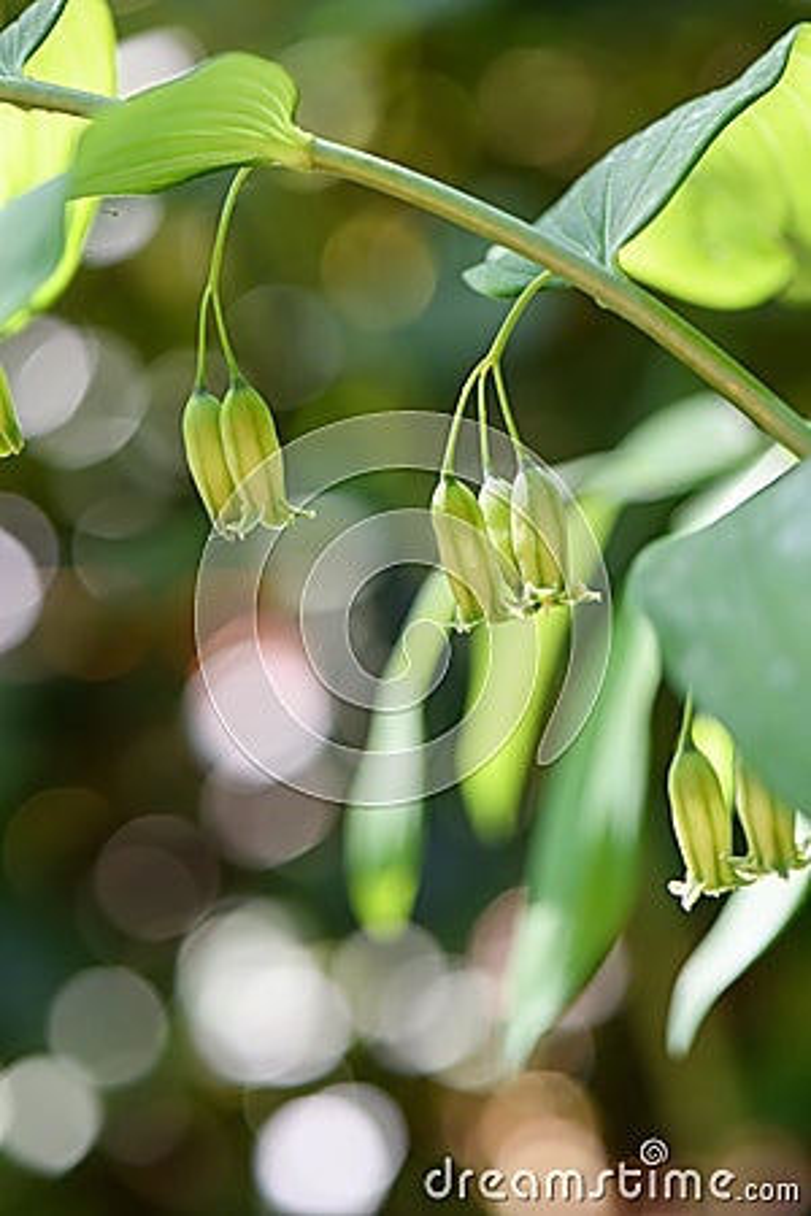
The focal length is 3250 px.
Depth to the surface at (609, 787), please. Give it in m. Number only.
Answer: 0.550
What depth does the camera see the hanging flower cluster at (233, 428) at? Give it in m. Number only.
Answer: 0.426
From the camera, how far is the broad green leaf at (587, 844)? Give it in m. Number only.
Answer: 0.553
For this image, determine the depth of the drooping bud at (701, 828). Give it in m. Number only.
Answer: 0.422
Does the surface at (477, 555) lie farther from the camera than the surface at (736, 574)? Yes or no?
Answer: Yes.
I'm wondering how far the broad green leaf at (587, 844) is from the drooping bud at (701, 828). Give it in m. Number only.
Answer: 0.132
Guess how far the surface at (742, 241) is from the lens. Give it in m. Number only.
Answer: 0.482
